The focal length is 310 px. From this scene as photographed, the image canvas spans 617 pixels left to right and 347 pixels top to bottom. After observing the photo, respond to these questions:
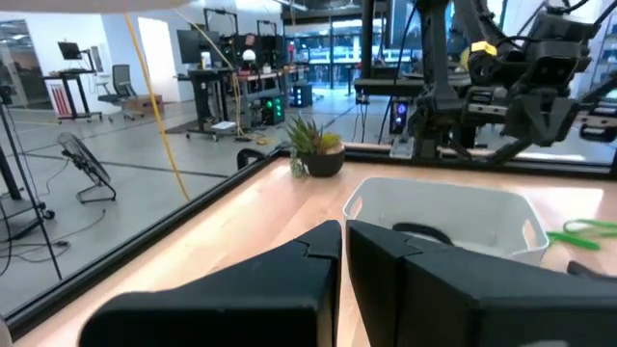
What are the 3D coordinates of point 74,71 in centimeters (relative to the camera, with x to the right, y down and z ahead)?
(-337.7, -150.0, 441.1)

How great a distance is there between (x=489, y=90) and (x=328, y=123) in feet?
10.631

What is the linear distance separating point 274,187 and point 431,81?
1.299ft

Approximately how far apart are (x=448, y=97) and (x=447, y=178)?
169 mm

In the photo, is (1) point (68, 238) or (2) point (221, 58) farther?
(2) point (221, 58)

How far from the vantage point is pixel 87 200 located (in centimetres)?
250.2

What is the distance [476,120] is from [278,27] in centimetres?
483.9

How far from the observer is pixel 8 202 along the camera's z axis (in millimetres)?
2452

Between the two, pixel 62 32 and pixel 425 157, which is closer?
pixel 425 157

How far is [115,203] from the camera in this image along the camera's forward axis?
7.981 feet

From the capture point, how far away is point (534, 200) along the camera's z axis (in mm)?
530

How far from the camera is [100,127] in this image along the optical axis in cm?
500.3

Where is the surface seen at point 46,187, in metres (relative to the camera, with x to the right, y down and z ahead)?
(-2.381, 0.097, 2.782)

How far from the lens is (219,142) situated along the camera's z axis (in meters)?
4.004

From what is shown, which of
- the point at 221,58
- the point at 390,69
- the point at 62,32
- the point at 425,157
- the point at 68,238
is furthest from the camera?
the point at 62,32

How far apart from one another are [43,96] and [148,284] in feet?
18.519

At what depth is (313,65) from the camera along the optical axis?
4534mm

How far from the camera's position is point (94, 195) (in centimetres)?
260.0

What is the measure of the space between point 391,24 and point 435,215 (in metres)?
0.973

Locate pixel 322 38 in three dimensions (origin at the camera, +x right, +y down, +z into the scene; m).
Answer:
(0.163, -1.958, 4.395)

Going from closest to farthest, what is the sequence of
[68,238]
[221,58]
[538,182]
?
[538,182] → [68,238] → [221,58]

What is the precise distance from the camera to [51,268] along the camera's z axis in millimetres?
1708

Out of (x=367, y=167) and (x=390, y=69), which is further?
(x=390, y=69)
